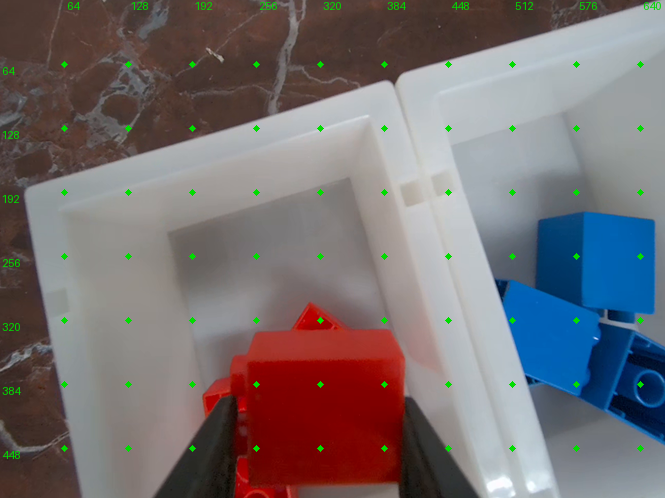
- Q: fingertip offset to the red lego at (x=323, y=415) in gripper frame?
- right 0.1 inches, up 0.4 inches and back 0.3 inches
